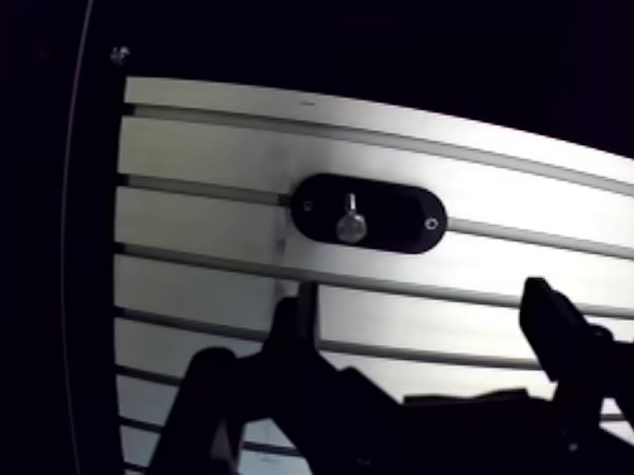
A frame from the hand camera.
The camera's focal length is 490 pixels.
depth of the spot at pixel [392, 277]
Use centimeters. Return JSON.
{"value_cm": 33}
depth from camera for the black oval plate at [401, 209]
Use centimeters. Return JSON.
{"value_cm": 31}
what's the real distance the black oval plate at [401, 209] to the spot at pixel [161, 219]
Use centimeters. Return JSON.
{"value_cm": 17}
